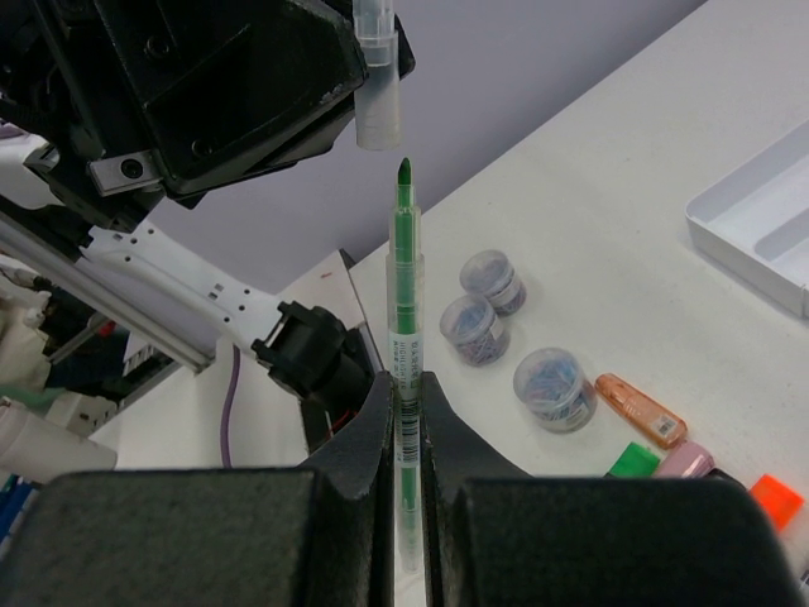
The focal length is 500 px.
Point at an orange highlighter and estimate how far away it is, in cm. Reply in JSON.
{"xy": [642, 409], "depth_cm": 40.4}
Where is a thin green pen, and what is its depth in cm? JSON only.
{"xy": [405, 290], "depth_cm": 13.0}
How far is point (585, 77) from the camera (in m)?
0.754
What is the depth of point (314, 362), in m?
0.503
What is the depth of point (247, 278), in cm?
79.9
